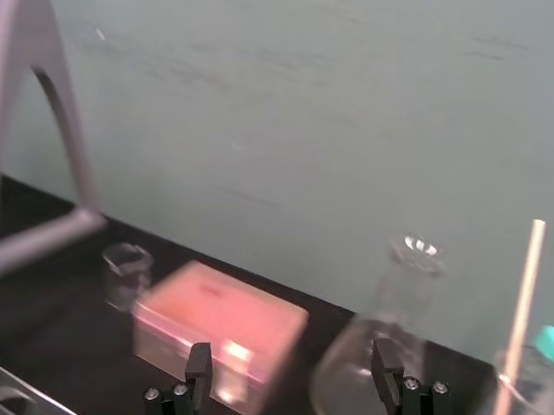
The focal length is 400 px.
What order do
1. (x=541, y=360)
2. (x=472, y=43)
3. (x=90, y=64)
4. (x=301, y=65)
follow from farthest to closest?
(x=90, y=64)
(x=301, y=65)
(x=472, y=43)
(x=541, y=360)

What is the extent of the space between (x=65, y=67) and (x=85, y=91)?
0.47m

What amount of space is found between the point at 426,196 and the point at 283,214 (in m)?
0.25

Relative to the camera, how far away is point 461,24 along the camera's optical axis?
54.3 centimetres

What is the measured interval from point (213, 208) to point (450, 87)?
458 millimetres

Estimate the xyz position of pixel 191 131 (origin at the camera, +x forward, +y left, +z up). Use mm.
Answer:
(745, 159, 142)

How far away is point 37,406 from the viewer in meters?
0.21

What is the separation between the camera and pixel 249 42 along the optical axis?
2.142 feet

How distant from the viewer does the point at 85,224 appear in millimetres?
475

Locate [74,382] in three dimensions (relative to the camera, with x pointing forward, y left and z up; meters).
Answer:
(0.295, 0.152, -0.132)

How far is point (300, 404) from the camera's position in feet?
1.04

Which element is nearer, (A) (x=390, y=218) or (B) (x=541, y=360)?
(B) (x=541, y=360)

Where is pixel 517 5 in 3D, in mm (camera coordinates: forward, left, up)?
(516, -305, 256)

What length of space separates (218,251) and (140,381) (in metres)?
0.51

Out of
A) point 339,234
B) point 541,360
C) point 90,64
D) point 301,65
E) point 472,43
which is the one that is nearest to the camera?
point 541,360

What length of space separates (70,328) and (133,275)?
6.8 cm

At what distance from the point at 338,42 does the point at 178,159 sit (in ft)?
1.20

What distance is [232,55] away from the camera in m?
0.67

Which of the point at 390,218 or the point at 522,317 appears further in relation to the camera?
the point at 390,218

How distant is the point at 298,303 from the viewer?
43.5 cm

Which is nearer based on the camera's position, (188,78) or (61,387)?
(61,387)

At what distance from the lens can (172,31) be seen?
695 mm

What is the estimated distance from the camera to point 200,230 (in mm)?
813
